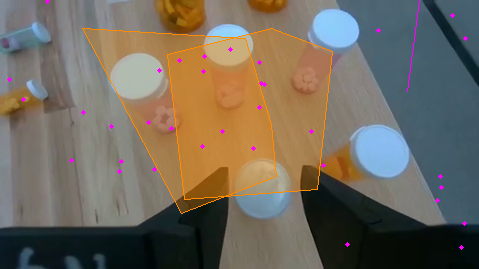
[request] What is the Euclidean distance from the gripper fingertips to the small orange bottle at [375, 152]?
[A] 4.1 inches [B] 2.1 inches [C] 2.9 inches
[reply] B
